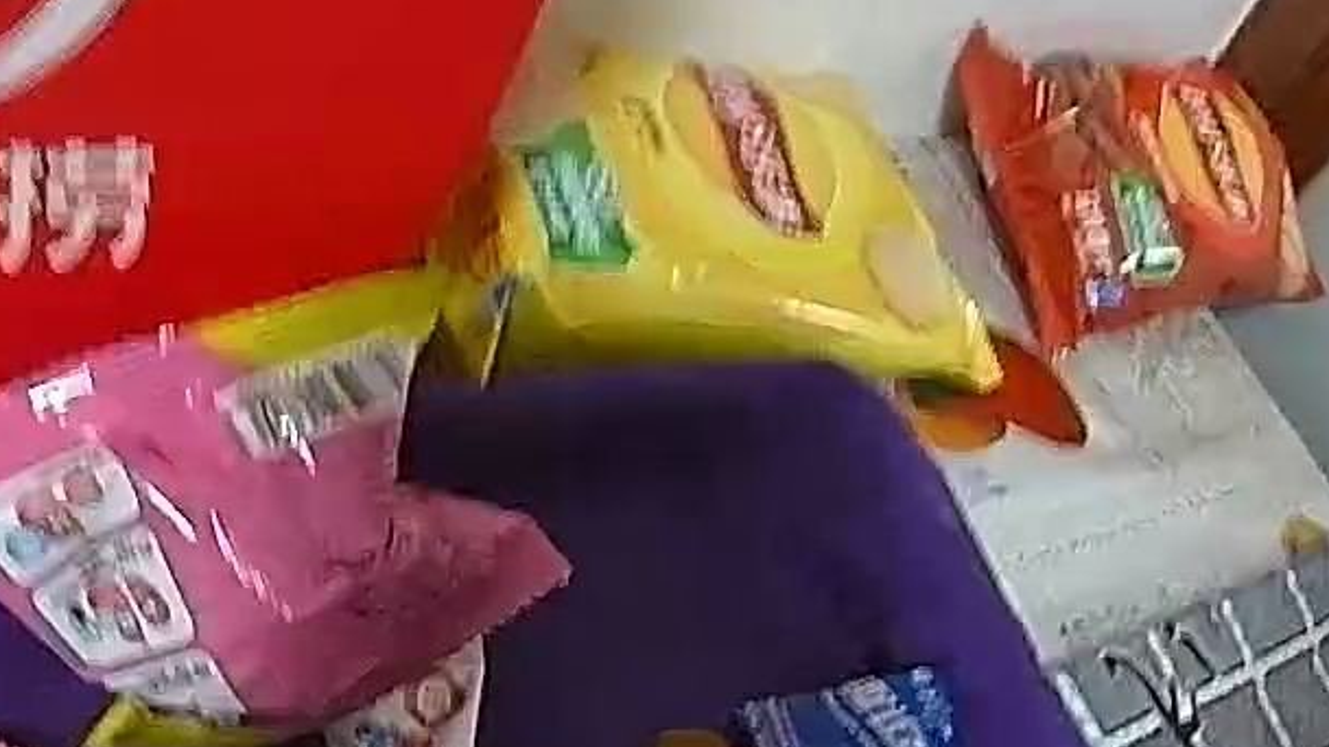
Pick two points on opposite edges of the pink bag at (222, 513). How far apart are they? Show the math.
Physical span ≈ 7.7 cm
Edge pixels: (141, 341), (323, 729)
Apparent span = √((323 - 141)² + (729 - 341)²) = 429 px
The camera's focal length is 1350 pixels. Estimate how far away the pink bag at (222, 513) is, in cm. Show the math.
Distance = focal length × physical span / apparent span = 1350 × 7.7 / 429 = 24.2 cm
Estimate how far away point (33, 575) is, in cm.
22.3
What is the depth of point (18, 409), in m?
0.221
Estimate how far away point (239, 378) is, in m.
0.233
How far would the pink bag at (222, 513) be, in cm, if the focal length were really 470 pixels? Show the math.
Distance = focal length × physical span / apparent span = 470 × 7.7 / 429 = 8.4 cm
